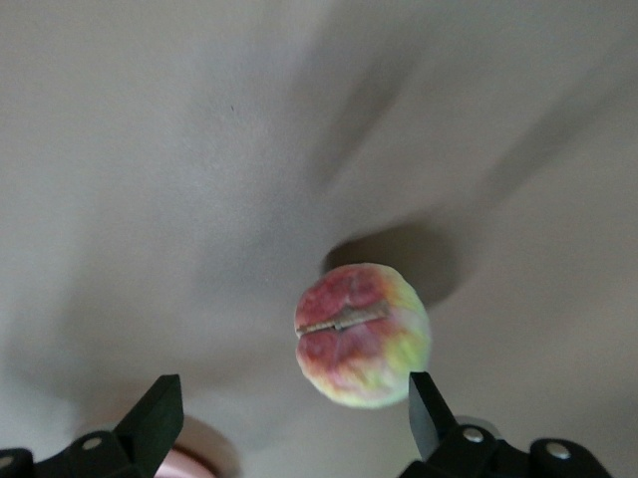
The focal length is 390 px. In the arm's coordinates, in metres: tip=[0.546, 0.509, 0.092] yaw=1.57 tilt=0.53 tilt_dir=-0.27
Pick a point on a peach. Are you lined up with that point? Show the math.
Peach: pixel (362, 326)
Where the gripper would land: (311, 308)
Offset right in the image ≈ 0.026 m
Offset up in the image ≈ 0.003 m
Image right, in the arm's axes = (cos(yaw), sin(yaw)) = (cos(1.57), sin(1.57)) = (0.001, 1.000)
Image up, in the arm's axes = (-sin(yaw), cos(yaw)) = (-1.000, 0.001)
Move = offset right * image right + offset up * image up = 0.026 * (0.001, 1.000) + 0.003 * (-1.000, 0.001) = (-0.003, 0.026) m
Goal = tip + move = (0.546, 0.509) + (-0.003, 0.026) = (0.543, 0.535) m
Distance to move = sqrt((-0.003)^2 + 0.026^2) = 0.026 m
Lined up (within 0.02 m)? 0.026 >= 0.02, so no
